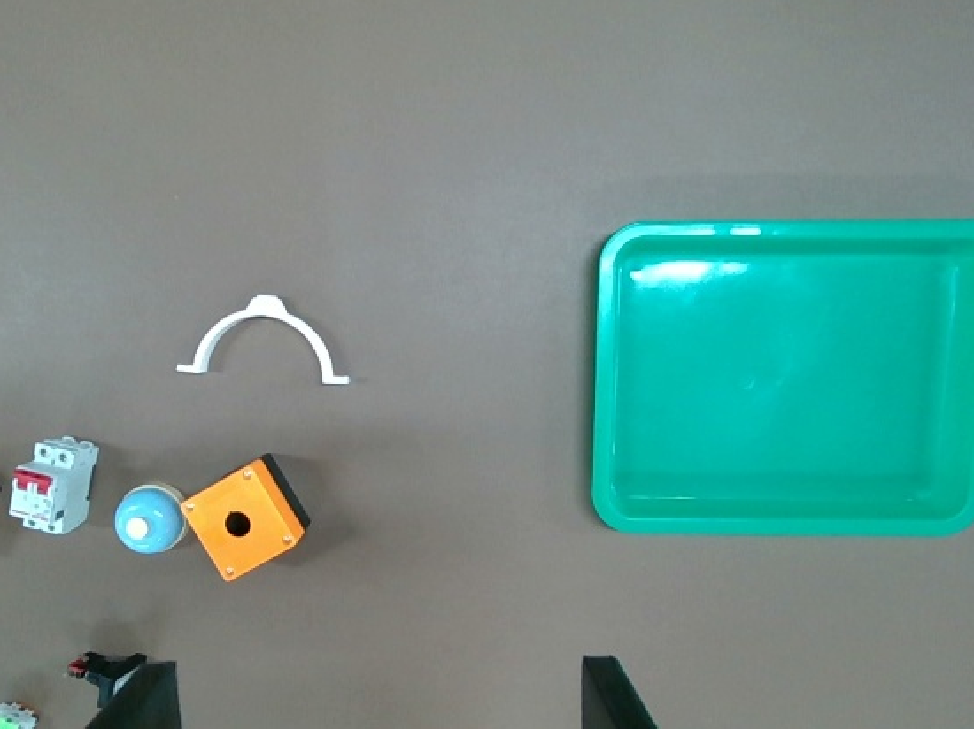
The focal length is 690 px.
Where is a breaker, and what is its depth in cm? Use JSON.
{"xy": [50, 485], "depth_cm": 56.8}
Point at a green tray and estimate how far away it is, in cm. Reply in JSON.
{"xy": [794, 370], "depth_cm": 59.2}
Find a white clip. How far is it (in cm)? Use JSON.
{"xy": [266, 305], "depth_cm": 59.5}
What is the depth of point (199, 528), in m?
0.571
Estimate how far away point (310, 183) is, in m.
0.590
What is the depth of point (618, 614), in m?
0.630
